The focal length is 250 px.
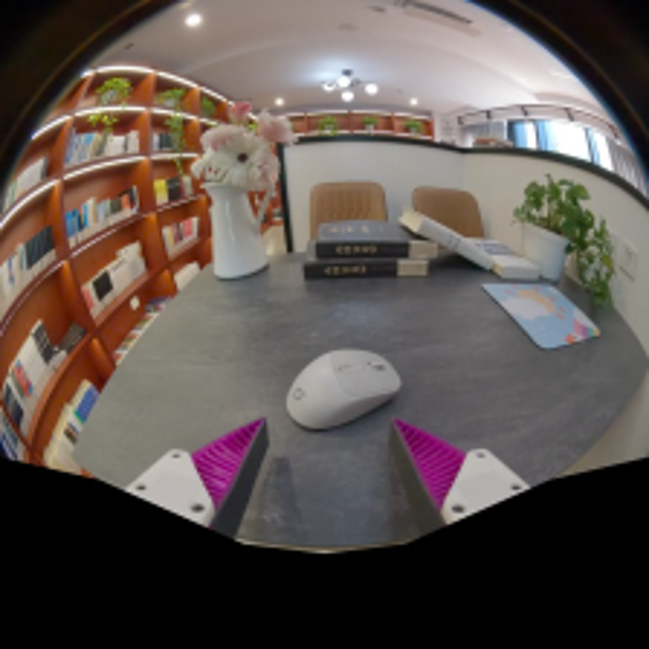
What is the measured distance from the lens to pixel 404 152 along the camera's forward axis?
3.845ft

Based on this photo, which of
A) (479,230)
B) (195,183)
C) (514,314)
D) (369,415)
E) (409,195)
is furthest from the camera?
(195,183)

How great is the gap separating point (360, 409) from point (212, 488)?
0.488ft

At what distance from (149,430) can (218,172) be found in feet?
1.364

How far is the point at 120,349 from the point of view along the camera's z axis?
1.275m

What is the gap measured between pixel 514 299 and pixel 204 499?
0.504m

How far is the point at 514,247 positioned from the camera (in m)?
0.919

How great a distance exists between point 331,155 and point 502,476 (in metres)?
1.530

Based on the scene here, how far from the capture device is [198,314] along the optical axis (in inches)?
15.45

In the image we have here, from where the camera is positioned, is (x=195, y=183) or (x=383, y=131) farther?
(x=383, y=131)

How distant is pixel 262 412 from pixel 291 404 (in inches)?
1.31

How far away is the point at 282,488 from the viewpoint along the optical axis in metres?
0.163

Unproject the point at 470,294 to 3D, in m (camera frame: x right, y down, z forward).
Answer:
(0.256, -0.052, 0.393)

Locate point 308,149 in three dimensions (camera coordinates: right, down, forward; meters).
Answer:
(-0.095, -0.994, 1.192)

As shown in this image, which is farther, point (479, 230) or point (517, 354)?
point (479, 230)

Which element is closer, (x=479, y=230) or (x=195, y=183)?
(x=479, y=230)

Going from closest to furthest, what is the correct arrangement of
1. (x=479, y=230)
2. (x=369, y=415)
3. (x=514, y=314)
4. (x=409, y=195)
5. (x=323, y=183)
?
(x=369, y=415) → (x=514, y=314) → (x=479, y=230) → (x=323, y=183) → (x=409, y=195)

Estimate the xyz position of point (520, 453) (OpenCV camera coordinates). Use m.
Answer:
(0.177, 0.118, 0.151)

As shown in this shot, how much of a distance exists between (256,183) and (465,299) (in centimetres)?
41.4

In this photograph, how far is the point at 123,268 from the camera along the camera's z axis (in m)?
1.202

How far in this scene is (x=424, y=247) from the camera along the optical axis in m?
0.447

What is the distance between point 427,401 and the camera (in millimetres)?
224

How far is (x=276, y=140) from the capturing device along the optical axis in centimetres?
37.5
